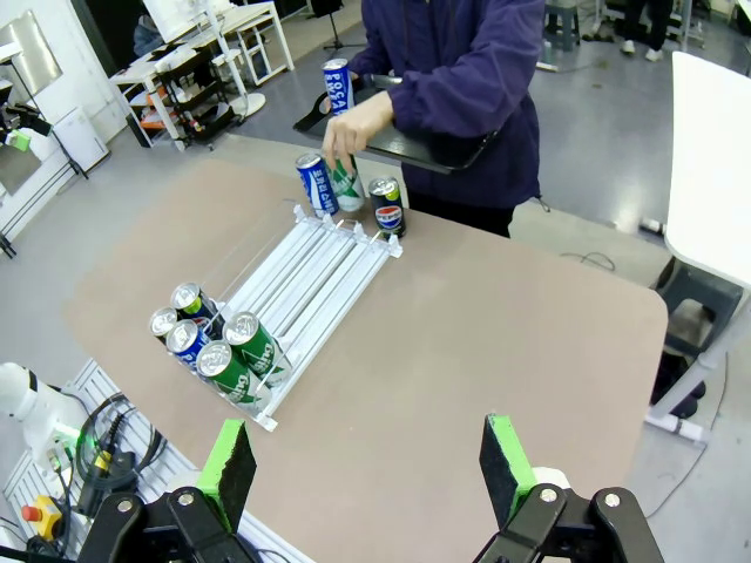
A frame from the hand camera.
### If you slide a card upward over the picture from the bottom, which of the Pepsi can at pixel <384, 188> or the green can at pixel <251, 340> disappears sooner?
the green can

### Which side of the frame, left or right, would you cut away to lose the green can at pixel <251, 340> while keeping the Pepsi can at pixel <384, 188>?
left

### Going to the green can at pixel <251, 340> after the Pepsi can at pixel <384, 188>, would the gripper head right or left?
left

